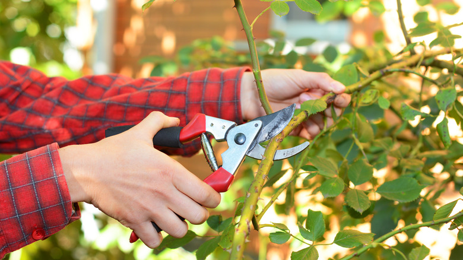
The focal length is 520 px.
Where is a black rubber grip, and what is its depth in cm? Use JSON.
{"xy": [158, 139], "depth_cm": 49.9}
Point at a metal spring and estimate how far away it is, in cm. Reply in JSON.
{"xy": [209, 152], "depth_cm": 51.1}
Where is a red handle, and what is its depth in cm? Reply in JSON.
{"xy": [213, 181], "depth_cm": 49.2}
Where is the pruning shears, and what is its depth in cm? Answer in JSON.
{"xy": [228, 134], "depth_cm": 51.7}
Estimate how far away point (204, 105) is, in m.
0.65
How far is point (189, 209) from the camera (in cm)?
47.6
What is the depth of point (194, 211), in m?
0.48
